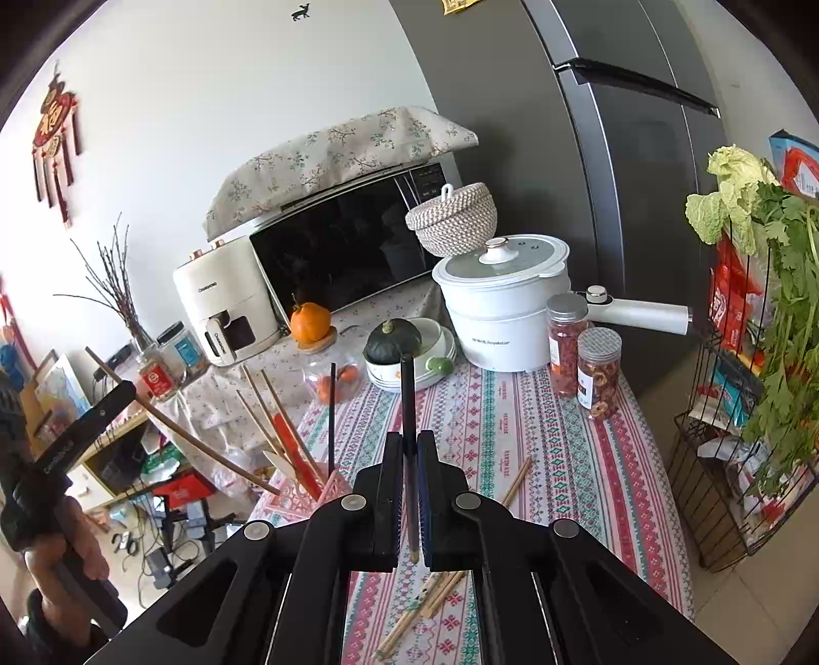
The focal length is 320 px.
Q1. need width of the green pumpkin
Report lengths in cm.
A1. 9.6 cm

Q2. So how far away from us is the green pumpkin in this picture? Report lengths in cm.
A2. 54.3 cm

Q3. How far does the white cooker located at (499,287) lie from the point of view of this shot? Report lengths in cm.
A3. 41.4 cm

